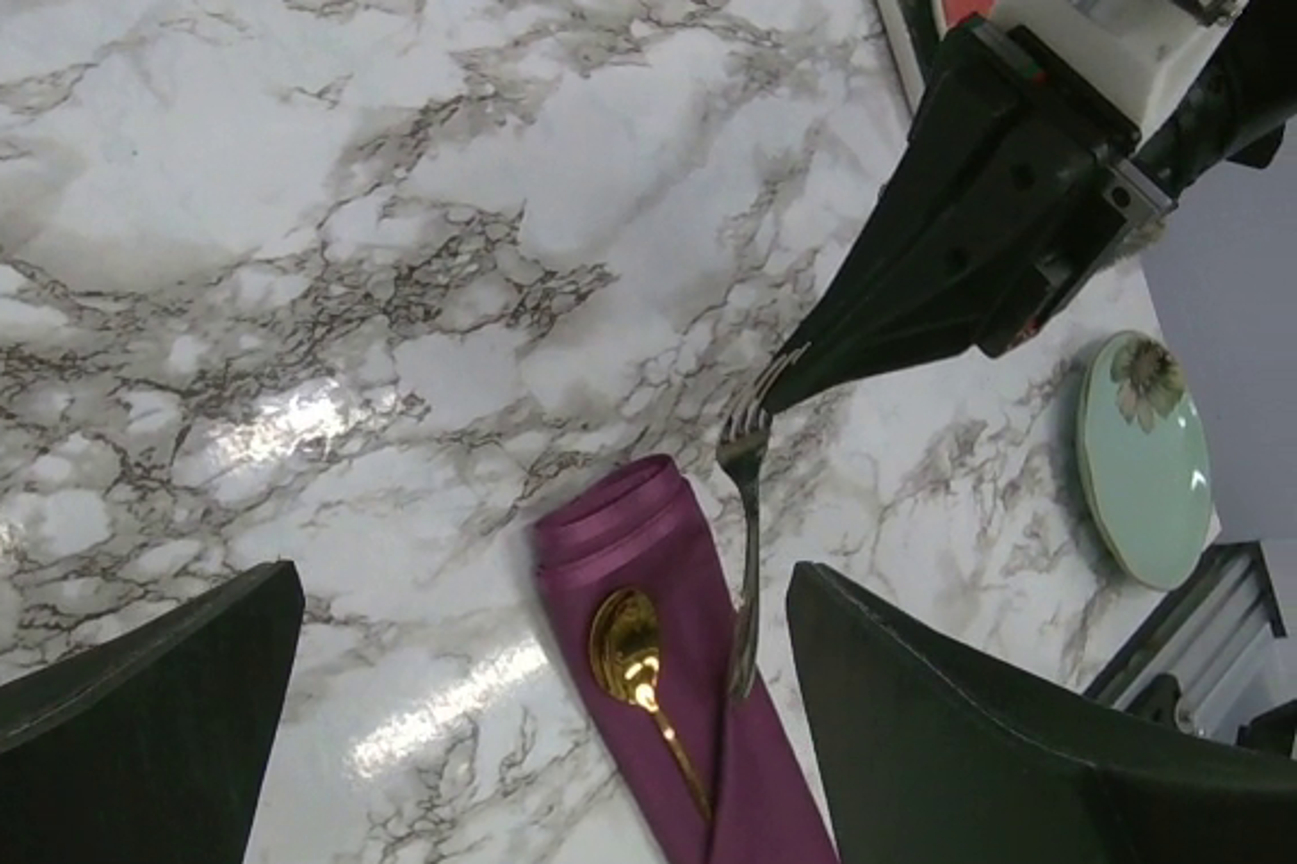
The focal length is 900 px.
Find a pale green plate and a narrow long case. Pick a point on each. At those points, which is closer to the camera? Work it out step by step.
Pale green plate: pixel (1145, 461), depth ≈ 69.3 cm
Narrow long case: pixel (762, 837), depth ≈ 41.7 cm
Comparison: 41.7 < 69.3
Answer: narrow long case
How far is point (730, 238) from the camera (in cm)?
47.7
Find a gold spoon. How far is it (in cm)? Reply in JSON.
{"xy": [637, 666], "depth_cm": 38.1}
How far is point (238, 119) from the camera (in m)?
0.337
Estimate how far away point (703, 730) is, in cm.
41.1
